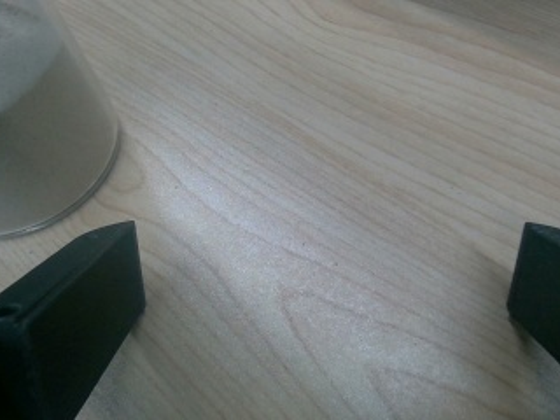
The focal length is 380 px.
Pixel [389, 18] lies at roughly 14 cm from the camera.
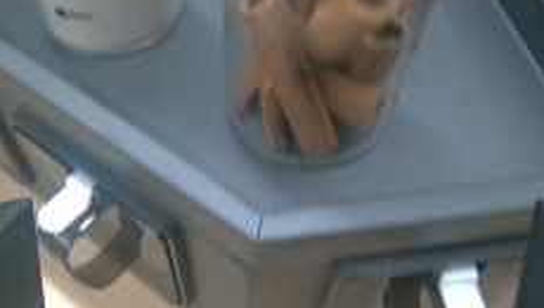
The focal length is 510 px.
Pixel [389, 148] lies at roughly 18 cm from the camera.
